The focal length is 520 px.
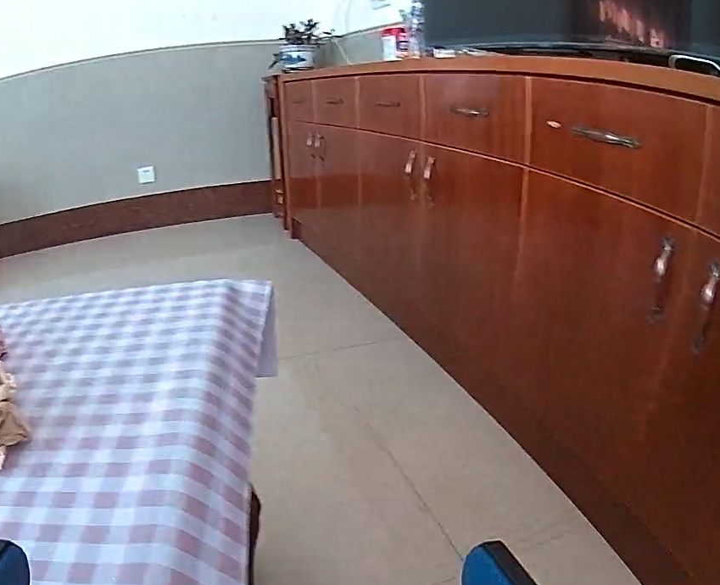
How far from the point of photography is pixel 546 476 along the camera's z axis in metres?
0.97

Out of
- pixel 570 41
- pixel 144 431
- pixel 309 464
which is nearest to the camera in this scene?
pixel 144 431

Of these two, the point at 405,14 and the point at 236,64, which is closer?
the point at 405,14

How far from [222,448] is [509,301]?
812mm

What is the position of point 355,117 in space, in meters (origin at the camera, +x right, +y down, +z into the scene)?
(0.007, -0.548, 1.572)

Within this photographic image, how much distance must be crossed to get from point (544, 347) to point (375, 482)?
0.41m

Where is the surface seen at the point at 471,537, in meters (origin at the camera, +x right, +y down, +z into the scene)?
(0.209, 0.405, 0.815)

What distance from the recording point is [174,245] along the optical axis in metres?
2.37

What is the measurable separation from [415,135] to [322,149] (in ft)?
2.22

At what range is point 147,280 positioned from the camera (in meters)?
1.92

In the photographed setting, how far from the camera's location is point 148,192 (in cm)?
258.4

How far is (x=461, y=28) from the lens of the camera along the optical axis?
1.42 metres

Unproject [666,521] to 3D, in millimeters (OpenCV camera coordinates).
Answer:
(509, 320, 667)

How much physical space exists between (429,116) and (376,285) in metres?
0.63

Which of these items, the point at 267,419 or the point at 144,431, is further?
the point at 267,419

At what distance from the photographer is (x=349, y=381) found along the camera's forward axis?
1268mm

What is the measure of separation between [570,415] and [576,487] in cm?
13.9

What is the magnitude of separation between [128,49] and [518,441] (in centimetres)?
249.2

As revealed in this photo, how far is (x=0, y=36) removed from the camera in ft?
6.51

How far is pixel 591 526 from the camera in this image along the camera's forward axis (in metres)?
0.84

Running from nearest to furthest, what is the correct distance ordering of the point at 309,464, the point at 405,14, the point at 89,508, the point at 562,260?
the point at 89,508, the point at 562,260, the point at 309,464, the point at 405,14

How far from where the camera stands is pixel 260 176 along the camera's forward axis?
2.80m

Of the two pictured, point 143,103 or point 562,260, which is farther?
point 143,103
